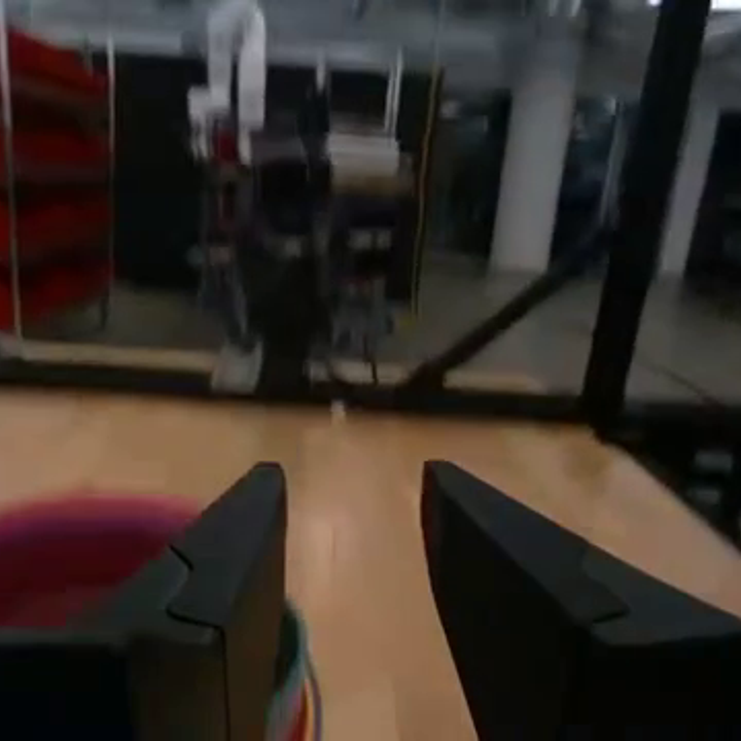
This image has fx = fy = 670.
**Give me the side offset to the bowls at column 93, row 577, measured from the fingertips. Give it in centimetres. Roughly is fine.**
10cm left.

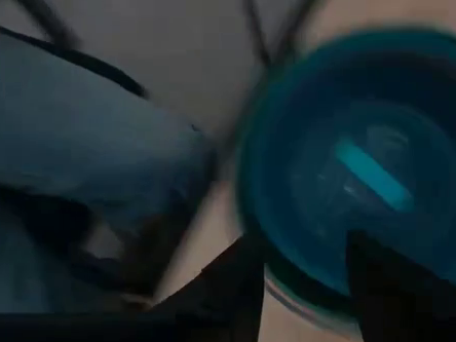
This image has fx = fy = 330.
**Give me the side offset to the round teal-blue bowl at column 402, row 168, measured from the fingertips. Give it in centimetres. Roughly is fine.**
6cm right.

